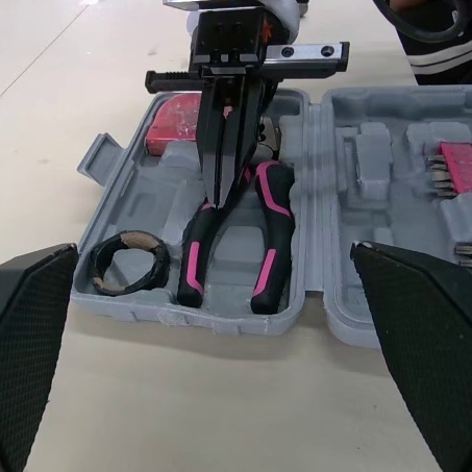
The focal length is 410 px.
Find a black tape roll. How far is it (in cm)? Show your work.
Pixel: (128, 240)
Edge pixels: (90, 269), (168, 254)
Size in the image = sqrt((168 - 90)^2 + (269 - 254)^2) = 79 px
Real size: about 4.2 cm
Depth = focal length * real size / size in the image = 410 * 4.2 / 79 = 21.8 cm
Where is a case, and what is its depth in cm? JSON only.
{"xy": [357, 148], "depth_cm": 24.3}
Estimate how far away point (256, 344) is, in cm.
19.2
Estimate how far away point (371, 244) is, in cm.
9.7
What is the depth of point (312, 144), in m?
0.254
